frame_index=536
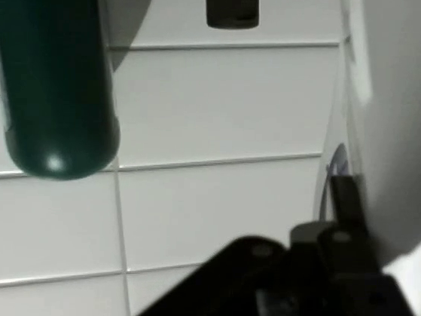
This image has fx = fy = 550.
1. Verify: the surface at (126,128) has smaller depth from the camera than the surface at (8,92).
nope
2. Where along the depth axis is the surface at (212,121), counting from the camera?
about 338 millimeters
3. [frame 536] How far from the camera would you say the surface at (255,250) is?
about 118 millimeters
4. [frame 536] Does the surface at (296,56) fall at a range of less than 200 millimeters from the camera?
nope
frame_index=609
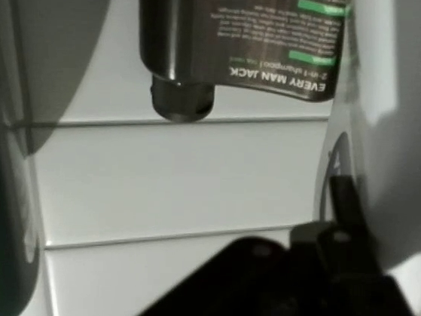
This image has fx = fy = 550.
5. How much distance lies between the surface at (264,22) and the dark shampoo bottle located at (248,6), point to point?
about 7 millimeters
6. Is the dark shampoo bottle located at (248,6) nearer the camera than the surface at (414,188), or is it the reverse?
the surface at (414,188)
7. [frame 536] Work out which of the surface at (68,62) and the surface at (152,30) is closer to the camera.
the surface at (68,62)
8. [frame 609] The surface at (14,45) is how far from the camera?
about 235 millimeters
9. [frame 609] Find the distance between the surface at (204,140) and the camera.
about 274 millimeters
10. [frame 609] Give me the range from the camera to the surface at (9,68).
about 241 millimeters
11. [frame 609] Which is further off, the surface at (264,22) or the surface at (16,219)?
the surface at (16,219)
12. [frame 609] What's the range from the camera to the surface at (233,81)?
about 186 millimeters
